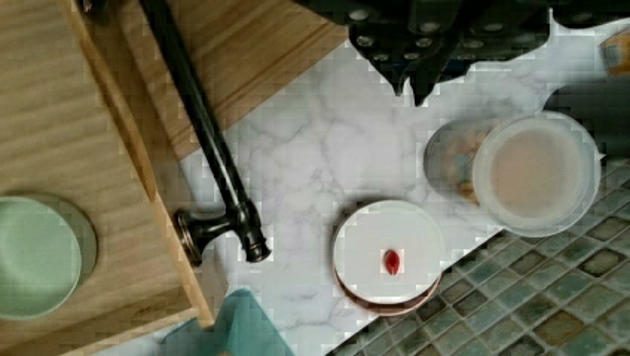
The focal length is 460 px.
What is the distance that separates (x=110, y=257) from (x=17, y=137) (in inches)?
5.71

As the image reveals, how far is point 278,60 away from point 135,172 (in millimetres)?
186

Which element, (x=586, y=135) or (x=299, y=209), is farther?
(x=299, y=209)

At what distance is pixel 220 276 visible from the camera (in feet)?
1.526

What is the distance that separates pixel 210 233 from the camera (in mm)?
397

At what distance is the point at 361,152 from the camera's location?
1.633ft

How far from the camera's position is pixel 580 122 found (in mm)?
454

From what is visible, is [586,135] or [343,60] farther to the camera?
[343,60]

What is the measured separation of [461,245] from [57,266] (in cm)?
42.5

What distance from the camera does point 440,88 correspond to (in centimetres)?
49.8

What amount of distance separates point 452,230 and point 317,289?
0.167 meters

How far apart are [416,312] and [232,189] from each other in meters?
0.246

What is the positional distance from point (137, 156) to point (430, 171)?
28.8 centimetres

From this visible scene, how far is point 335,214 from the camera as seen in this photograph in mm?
504

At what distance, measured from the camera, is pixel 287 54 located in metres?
0.469

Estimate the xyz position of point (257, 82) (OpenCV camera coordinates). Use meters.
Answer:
(-0.066, -0.093, 0.469)

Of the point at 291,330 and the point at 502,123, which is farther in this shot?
the point at 291,330

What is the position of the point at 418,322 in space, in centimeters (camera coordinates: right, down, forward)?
(10.1, 15.7, 48.1)

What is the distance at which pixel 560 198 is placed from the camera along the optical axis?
377 millimetres

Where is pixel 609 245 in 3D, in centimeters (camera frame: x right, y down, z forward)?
(25.2, 6.3, 40.1)

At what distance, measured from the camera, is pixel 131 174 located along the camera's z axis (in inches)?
17.76
